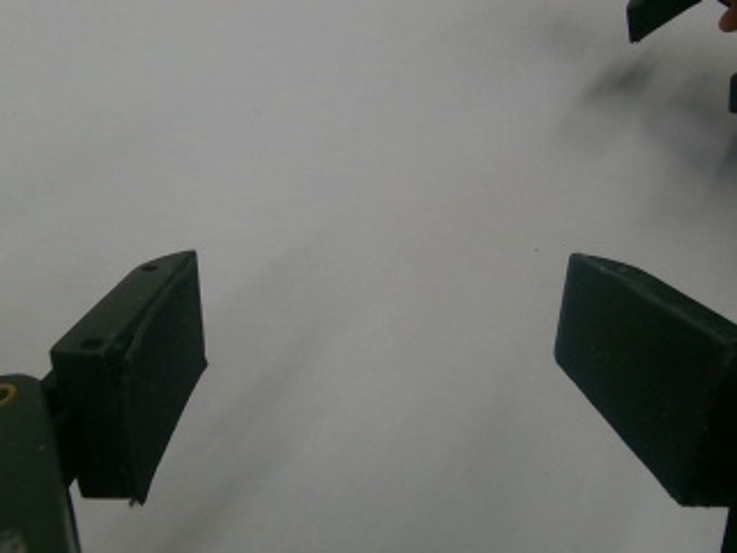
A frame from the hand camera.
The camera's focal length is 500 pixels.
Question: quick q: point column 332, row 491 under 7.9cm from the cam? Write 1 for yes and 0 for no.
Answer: 0

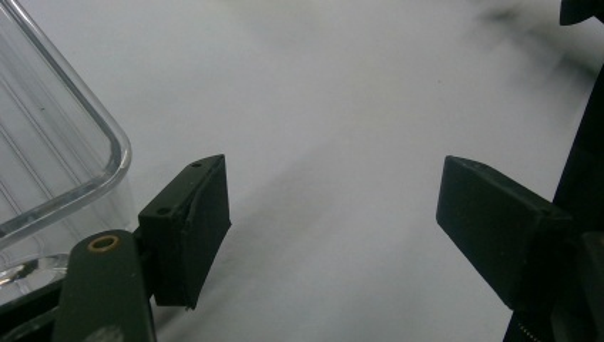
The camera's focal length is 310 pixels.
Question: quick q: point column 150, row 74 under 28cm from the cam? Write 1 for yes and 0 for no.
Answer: 1

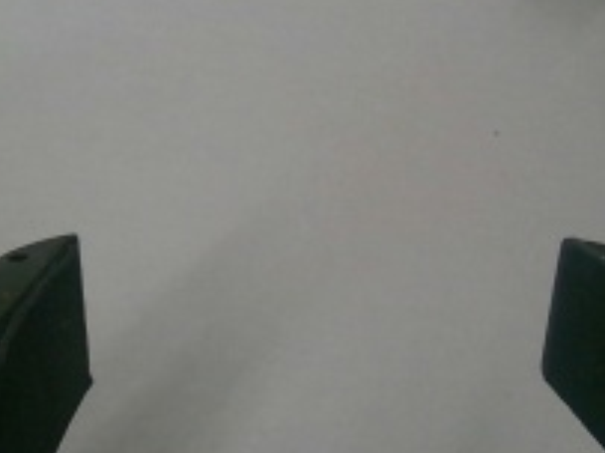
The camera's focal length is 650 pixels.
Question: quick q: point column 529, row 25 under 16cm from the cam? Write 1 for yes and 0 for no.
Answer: 0

